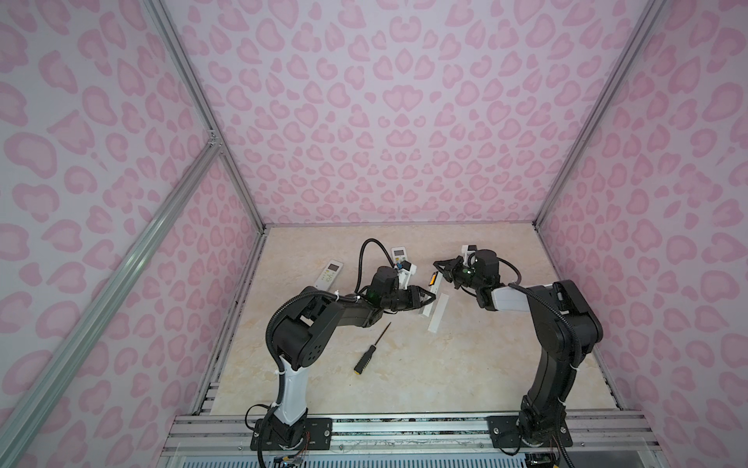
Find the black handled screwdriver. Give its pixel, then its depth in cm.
(365, 360), 85.4 cm
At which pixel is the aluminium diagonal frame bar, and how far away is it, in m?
(184, 186), 0.775 m
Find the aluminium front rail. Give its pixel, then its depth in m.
(188, 435), 0.758 m
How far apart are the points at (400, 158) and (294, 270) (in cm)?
56.2
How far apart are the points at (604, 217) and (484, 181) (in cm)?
39.8
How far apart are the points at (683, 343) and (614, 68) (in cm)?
74.2
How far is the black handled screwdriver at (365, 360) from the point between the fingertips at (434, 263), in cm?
37.9
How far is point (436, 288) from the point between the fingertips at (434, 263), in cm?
10.5
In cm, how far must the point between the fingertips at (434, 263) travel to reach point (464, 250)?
10.9
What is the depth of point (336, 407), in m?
0.80
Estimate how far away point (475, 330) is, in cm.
93.6
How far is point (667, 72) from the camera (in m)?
0.70
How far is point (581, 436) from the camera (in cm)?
74.9
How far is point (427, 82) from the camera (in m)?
0.85
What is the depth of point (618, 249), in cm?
87.0
